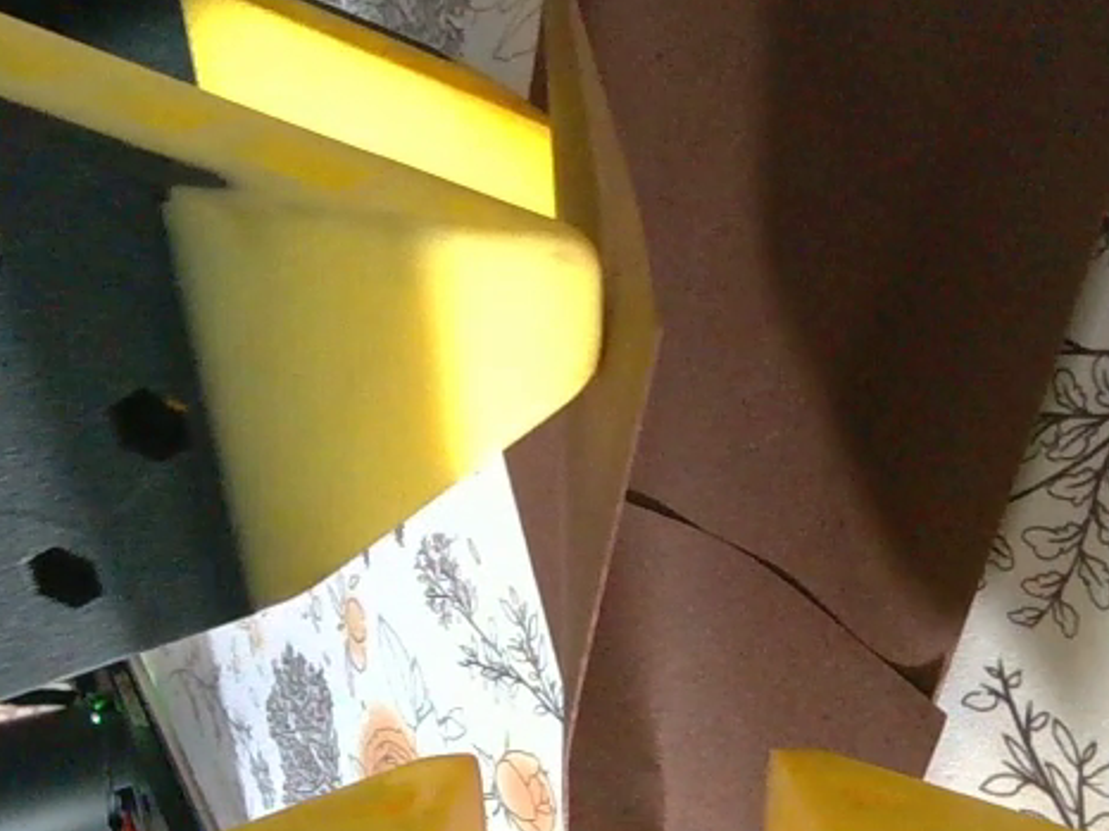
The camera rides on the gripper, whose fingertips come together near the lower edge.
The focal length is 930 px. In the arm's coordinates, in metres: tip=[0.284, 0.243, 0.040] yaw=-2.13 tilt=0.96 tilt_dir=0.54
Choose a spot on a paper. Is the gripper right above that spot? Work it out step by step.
Paper: at (869, 182)
Spot straight below the gripper: (802, 732)
Offset right in the picture ≈ 0.011 m
Offset up in the picture ≈ 0.061 m
Picture right, in the arm's axes = (cos(yaw), sin(yaw)) = (cos(-2.13), sin(-2.13)) = (-0.531, -0.848)
Picture up, in the arm's axes = (-sin(yaw), cos(yaw)) = (0.848, -0.531)
Move = offset right × picture right + offset up × picture up = 0.011 × (-0.531, -0.848) + 0.061 × (0.848, -0.531) = (0.046, -0.042) m
Goal = tip + move = (0.284, 0.243) + (0.046, -0.042) = (0.330, 0.201) m
Distance to move = √(0.046² + (-0.042)²) = 0.062 m
Lined up (within 0.02 m)? 0.062 ≥ 0.02, so no
